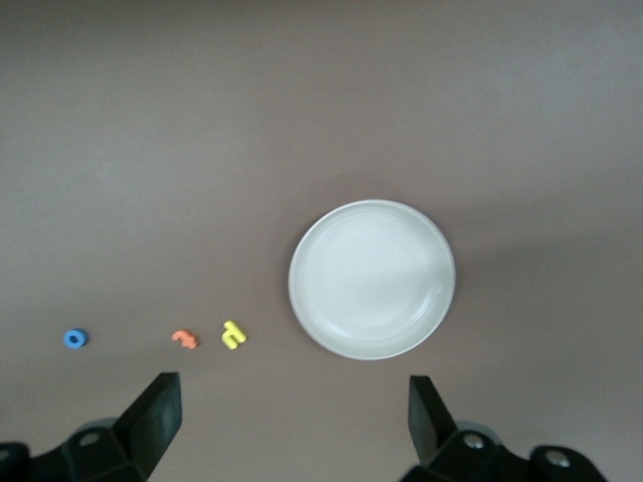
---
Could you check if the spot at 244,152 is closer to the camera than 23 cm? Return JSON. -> {"estimate": false}
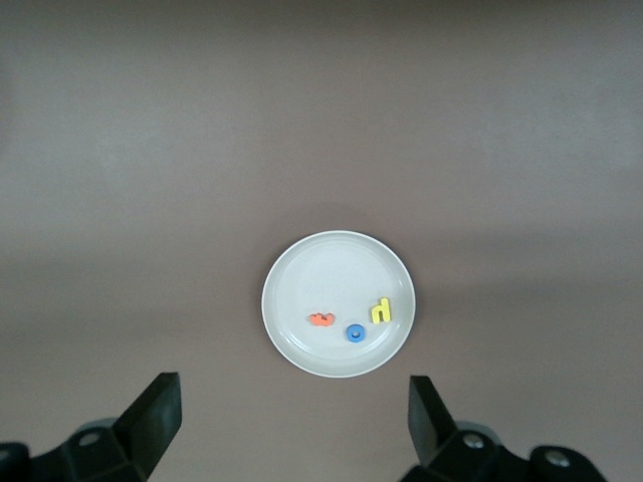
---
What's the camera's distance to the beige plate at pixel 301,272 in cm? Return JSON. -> {"estimate_cm": 51.4}
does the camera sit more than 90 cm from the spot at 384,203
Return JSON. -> {"estimate": false}
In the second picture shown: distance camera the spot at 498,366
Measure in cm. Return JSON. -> {"estimate_cm": 53.6}
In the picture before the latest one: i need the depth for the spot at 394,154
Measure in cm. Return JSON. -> {"estimate_cm": 46.4}
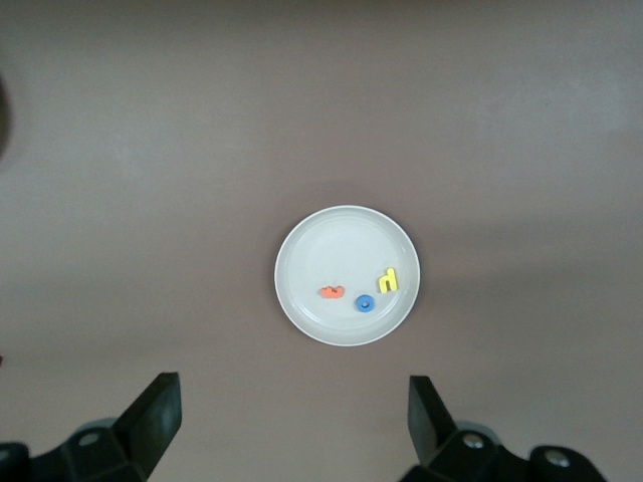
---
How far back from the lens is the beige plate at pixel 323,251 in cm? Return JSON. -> {"estimate_cm": 54.4}
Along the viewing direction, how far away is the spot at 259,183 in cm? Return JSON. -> {"estimate_cm": 53.2}
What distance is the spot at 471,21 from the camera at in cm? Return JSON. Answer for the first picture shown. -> {"estimate_cm": 44.0}
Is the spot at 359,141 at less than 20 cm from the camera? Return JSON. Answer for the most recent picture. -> {"estimate": false}
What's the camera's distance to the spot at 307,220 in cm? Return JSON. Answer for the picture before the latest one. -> {"estimate_cm": 50.8}
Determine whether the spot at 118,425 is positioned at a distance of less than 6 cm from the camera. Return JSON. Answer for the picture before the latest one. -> {"estimate": false}
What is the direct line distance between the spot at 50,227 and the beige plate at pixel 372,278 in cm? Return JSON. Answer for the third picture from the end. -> {"estimate_cm": 40.3}
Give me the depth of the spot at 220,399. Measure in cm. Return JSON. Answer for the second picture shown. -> {"estimate_cm": 55.0}
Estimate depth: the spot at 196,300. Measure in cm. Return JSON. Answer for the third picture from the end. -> {"estimate_cm": 49.3}
